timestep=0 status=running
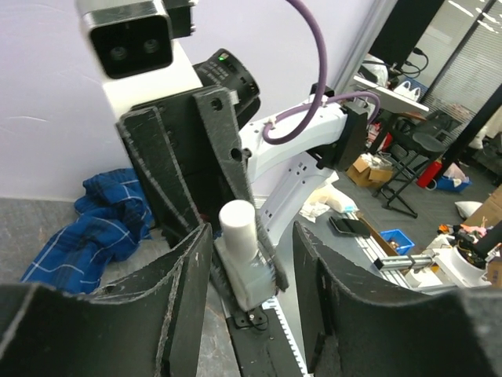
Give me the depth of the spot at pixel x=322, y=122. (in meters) Around 0.418 m.
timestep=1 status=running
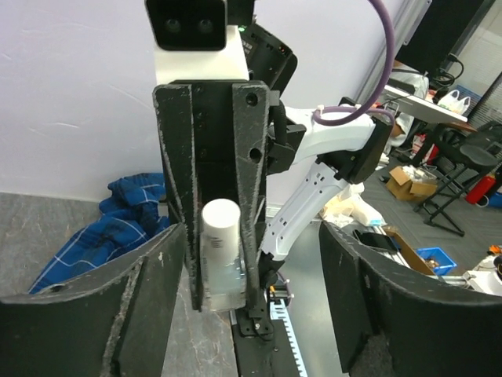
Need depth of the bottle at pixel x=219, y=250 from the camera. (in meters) The depth is 0.134 m.
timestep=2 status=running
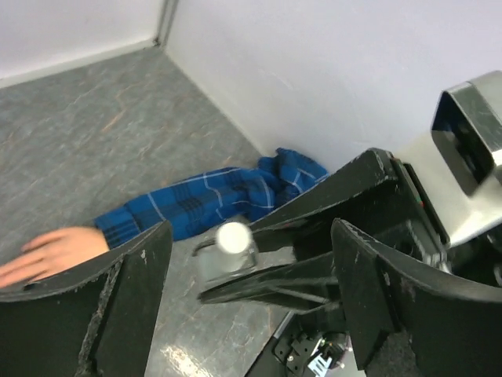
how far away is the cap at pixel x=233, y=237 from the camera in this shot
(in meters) 0.144 m from the camera.
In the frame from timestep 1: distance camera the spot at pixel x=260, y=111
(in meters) Somewhere near 0.180 m.
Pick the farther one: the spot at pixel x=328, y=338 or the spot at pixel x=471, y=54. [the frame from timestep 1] The spot at pixel x=471, y=54, it's more distant.
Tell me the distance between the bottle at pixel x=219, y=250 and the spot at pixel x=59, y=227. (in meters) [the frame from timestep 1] ~0.656 m
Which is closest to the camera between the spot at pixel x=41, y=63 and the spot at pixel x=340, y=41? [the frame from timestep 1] Closer: the spot at pixel x=41, y=63
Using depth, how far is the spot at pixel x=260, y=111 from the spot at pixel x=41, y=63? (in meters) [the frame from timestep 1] 0.613 m
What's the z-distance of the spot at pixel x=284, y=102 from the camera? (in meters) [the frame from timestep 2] Roughly 0.748 m from the viewpoint.
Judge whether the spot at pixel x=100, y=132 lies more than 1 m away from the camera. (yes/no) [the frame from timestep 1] no
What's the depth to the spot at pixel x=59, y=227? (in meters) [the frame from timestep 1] 0.649 m from the camera.
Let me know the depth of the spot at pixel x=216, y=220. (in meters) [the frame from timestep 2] It's about 0.642 m away.
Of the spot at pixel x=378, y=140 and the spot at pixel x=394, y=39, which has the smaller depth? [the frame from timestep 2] Pretty sure it's the spot at pixel x=394, y=39.
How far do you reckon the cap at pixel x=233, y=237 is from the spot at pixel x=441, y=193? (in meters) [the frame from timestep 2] Roughly 0.107 m in a straight line.
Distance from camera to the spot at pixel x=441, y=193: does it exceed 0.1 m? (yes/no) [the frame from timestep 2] yes
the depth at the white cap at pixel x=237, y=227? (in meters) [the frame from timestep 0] It's about 0.131 m away.
